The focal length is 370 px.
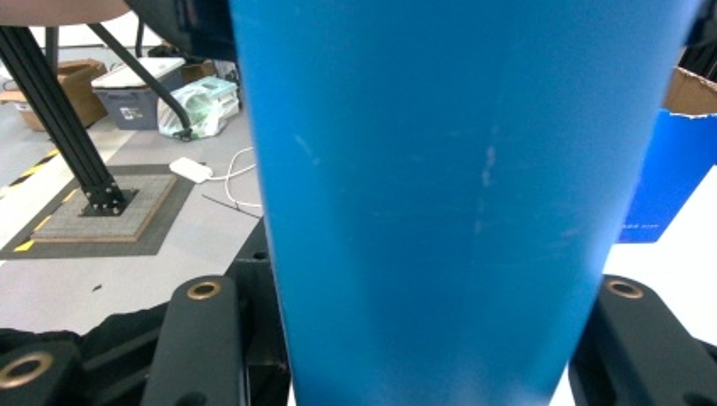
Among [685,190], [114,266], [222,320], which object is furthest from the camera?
[114,266]

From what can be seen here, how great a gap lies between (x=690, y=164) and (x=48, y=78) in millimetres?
1635

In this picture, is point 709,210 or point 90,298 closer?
point 709,210

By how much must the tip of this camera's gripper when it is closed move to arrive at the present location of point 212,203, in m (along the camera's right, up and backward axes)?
(-0.625, 0.009, -1.448)

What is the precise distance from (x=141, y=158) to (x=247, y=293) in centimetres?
209.8

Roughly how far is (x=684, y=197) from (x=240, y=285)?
17.76 inches

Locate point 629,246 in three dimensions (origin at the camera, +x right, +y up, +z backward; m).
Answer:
(0.304, -0.047, -0.405)

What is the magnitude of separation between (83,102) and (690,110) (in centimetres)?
269.3

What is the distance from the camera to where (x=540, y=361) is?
0.204 feet

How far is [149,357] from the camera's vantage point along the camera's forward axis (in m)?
0.071

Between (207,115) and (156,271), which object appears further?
(207,115)

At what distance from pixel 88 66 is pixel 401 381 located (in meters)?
2.864

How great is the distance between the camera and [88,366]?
65 millimetres

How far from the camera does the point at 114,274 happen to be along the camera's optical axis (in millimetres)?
1265

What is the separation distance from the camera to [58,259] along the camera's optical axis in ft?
4.377

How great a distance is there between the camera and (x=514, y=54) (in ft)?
0.124

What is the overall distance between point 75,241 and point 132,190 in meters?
0.312

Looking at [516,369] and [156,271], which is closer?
[516,369]

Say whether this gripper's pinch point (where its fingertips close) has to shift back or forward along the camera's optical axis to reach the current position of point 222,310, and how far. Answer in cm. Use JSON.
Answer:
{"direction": "back", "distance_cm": 4.3}

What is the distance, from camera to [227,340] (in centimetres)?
6.2

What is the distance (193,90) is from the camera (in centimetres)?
202.3

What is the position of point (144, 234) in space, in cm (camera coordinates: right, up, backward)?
(-82.6, -11.8, -141.9)

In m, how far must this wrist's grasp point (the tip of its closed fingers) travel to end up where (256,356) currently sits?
0.051

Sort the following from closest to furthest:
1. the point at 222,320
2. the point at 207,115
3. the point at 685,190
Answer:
the point at 222,320 → the point at 685,190 → the point at 207,115

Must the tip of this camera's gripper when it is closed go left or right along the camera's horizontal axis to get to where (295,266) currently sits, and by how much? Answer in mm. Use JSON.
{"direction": "left", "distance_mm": 18}

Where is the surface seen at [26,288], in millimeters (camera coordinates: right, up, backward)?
(-1127, -288, -1242)

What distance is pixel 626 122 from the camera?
4.2 cm
